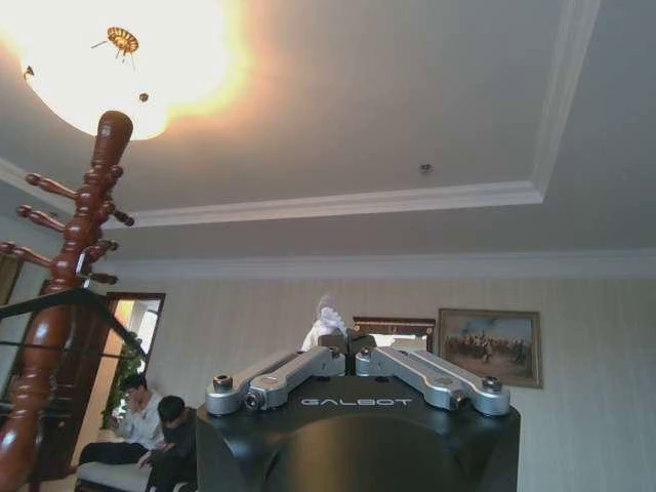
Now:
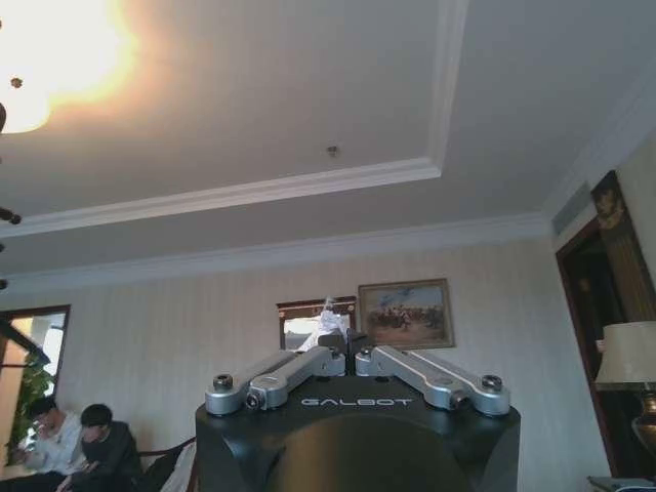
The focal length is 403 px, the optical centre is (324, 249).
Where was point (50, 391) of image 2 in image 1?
[142, 368]
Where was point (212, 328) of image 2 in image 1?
[288, 332]
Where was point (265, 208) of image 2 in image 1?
[352, 221]
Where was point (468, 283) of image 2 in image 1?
[564, 320]
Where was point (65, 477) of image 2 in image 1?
[146, 451]
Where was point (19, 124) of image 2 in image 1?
[143, 133]
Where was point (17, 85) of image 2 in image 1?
[144, 99]
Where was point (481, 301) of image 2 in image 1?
[578, 343]
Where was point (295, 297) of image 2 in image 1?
[372, 313]
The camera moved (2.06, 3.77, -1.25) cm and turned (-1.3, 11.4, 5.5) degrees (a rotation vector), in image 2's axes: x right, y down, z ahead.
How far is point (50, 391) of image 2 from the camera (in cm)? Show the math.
Same point in image 1: (142, 368)
Lens distortion: small
Without the rotation = (142, 368) rotated by (1.3, -11.4, -5.5) degrees = (50, 394)
Shift in y = 394 − 391 = 3 px, too small to triangulate
Depth by eye ≈ 404.2 cm
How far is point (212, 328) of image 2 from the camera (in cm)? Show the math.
Same point in image 1: (288, 332)
Lens distortion: small
Without the rotation = (288, 332) rotated by (1.3, -11.4, -5.5) degrees = (213, 332)
Shift in y = 332 − 328 = 4 px, too small to triangulate
Depth by eye ≈ 390.2 cm
